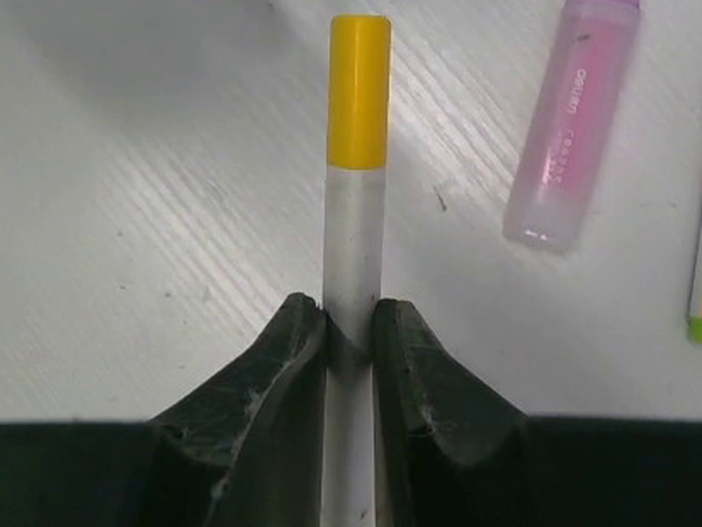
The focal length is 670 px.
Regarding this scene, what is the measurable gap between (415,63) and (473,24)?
2.3 centimetres

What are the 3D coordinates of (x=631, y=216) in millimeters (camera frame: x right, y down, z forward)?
(91, -15, 213)

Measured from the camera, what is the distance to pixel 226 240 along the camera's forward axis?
0.234 m

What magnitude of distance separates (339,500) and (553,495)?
125mm

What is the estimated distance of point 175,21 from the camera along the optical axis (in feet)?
0.764

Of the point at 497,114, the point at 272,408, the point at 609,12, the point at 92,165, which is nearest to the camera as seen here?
the point at 272,408

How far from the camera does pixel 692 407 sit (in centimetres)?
21.3

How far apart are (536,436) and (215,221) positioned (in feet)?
0.689

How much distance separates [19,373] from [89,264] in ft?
0.162

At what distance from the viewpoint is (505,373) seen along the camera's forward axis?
0.728ft

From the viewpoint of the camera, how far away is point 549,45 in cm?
21.4

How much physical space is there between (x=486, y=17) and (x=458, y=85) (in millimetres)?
24

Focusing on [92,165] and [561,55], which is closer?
[561,55]

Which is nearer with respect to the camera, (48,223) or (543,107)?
(543,107)

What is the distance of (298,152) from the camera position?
0.229 meters

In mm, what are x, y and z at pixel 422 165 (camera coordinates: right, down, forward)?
(24, -33, 222)

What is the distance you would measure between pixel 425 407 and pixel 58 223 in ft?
0.655

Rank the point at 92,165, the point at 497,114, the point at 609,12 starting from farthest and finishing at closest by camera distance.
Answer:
the point at 92,165 > the point at 497,114 > the point at 609,12

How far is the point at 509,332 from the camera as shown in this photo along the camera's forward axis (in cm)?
22.1

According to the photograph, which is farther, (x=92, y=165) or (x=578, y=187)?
(x=92, y=165)

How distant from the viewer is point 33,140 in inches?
9.60

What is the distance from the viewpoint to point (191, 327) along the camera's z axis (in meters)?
0.238

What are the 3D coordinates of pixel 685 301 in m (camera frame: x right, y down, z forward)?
(0.108, 0.012, 0.212)
